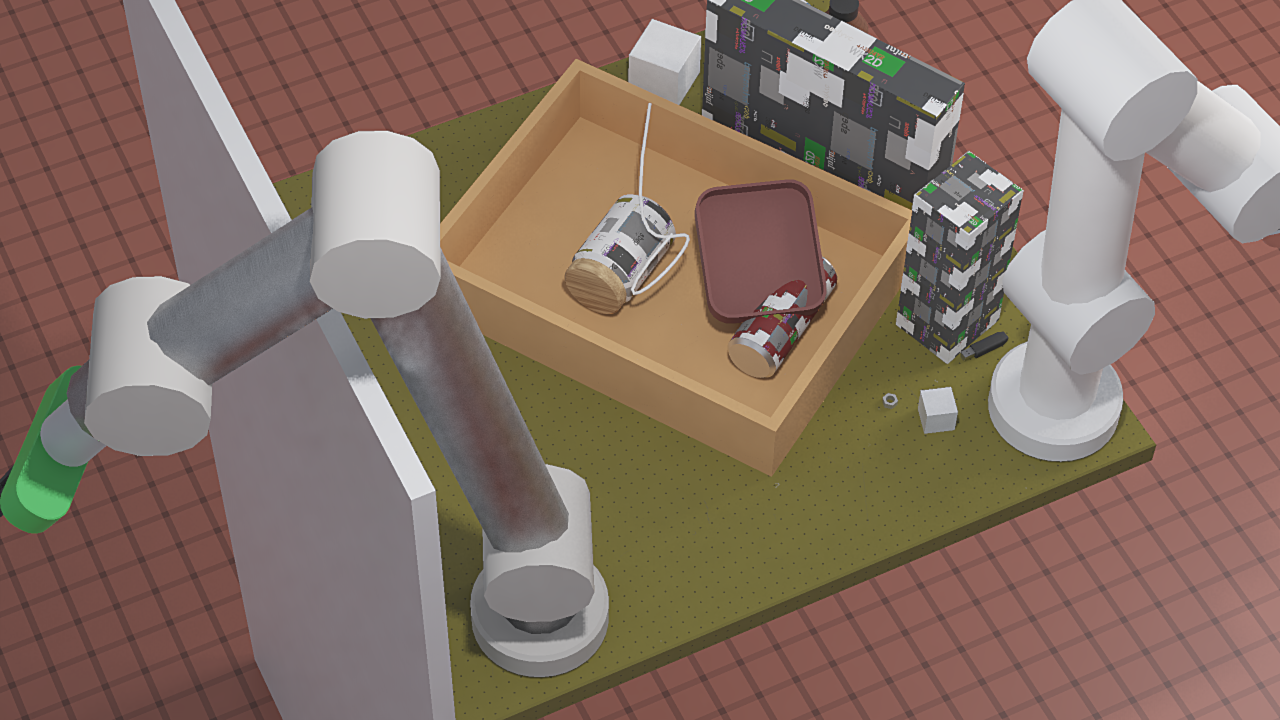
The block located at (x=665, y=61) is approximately 7 centimeters in width.
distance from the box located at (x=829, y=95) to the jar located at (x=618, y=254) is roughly 26 centimeters
